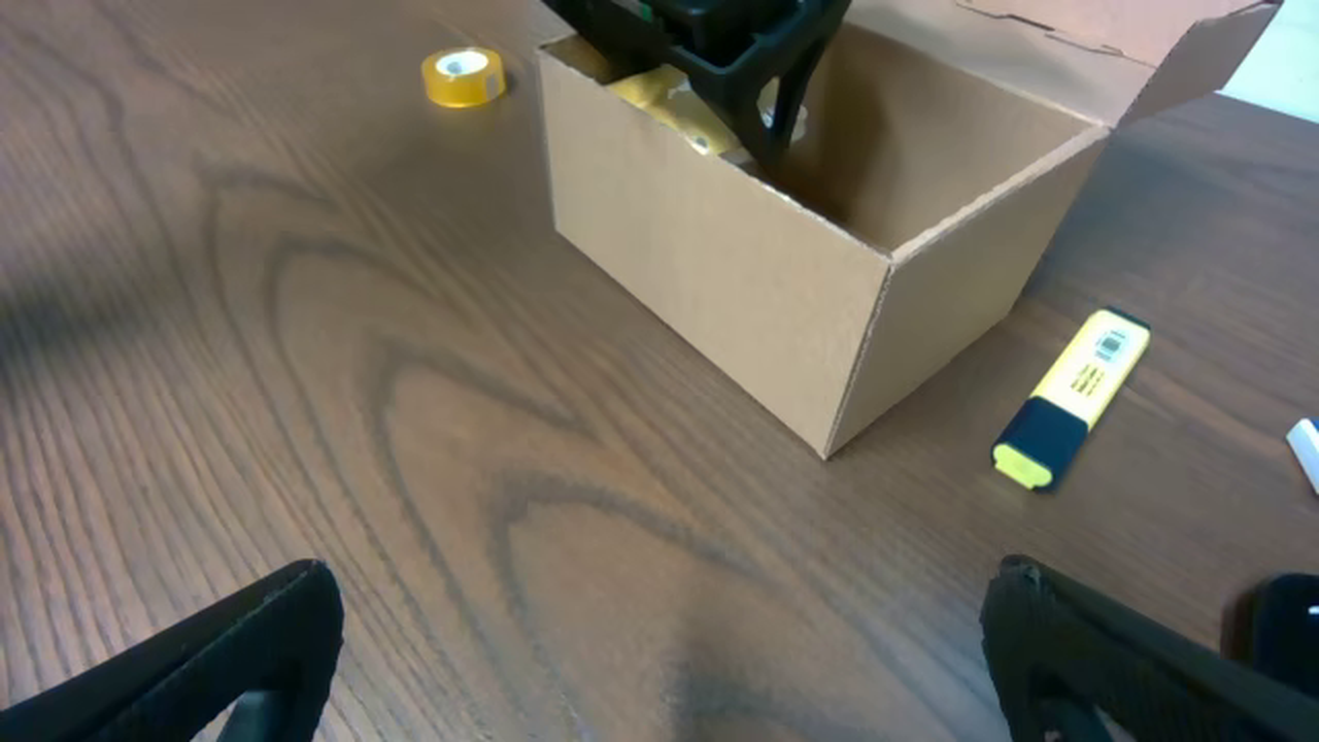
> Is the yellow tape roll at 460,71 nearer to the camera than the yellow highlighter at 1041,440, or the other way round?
yellow highlighter
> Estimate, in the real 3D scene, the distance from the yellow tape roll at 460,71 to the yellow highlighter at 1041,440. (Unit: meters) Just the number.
0.412
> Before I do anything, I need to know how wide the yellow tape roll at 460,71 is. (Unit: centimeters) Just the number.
5.3
